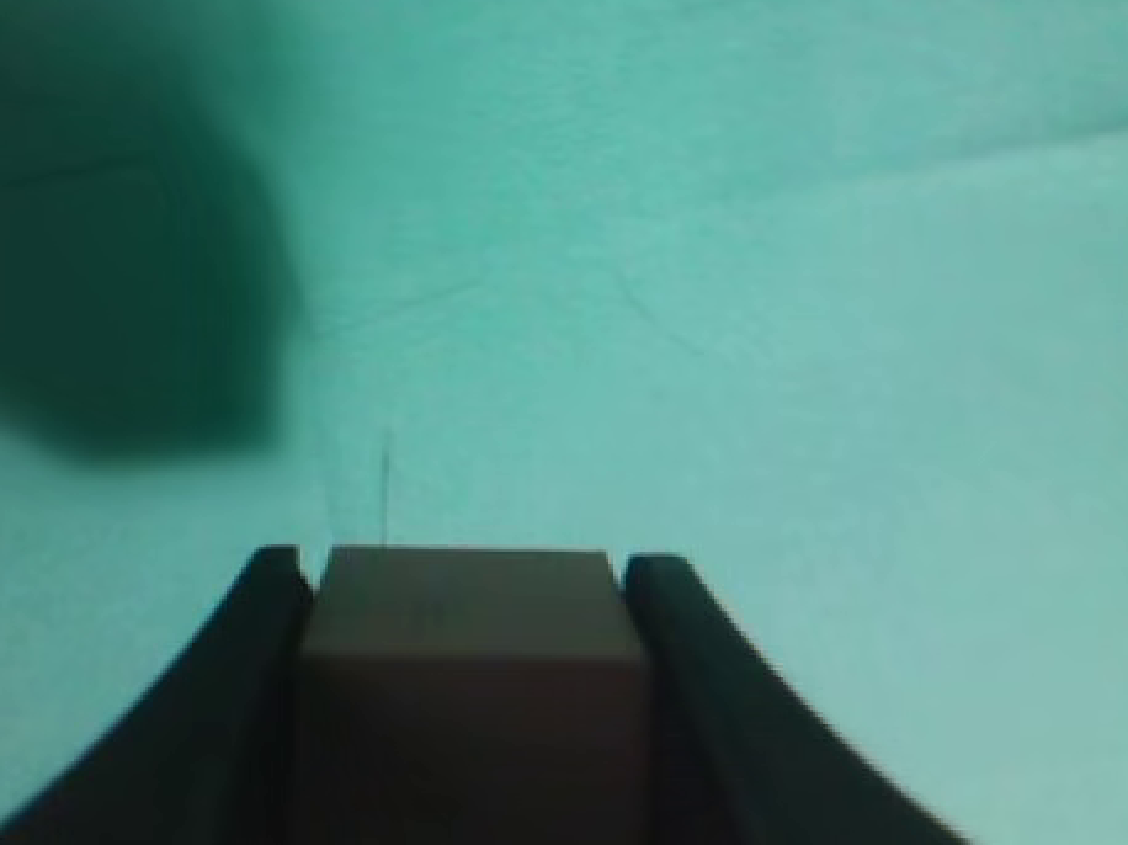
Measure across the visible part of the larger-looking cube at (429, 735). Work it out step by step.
True size ≈ 2.7 cm
Edges: (299, 732), (646, 740)
Size in pixels = √((646 − 299)² + (740 − 732)²) = 347 px
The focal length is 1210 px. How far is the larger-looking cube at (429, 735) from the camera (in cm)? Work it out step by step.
Depth = focal length × true size / size in pixels = 1210 × 2.7 / 347 = 9.4 cm
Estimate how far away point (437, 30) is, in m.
0.186
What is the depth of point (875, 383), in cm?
20.0
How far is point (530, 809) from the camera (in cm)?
9.6
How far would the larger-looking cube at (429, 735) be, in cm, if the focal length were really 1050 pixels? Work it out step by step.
Depth = focal length × true size / size in pixels = 1050 × 2.7 / 347 = 8.2 cm
